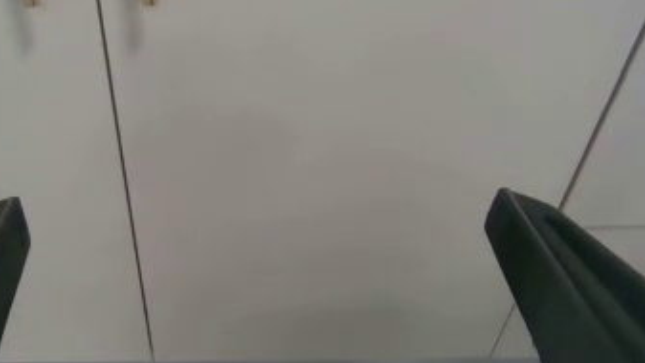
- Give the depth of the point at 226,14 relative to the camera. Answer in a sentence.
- The distance between the lens and the point at 226,14 is 43.8cm.
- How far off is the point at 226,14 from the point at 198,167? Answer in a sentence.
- A straight line from the point at 198,167 to the point at 226,14 would be 13.4cm long.
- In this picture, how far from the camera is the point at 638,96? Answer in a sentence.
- The distance between the lens and the point at 638,96 is 54.0cm.
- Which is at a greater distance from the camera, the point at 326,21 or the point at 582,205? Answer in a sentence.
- Out of the point at 326,21 and the point at 582,205, the one further from the camera is the point at 582,205.
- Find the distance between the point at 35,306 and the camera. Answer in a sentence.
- The image puts the point at 35,306 at a depth of 58.6cm.
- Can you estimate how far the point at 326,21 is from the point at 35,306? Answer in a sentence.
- The point at 326,21 lies at a distance from the point at 35,306 of about 39.8cm.
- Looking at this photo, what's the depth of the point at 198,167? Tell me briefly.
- The point at 198,167 is at a depth of 51.5cm.
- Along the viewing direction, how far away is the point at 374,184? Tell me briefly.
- The point at 374,184 is at a depth of 55.7cm.
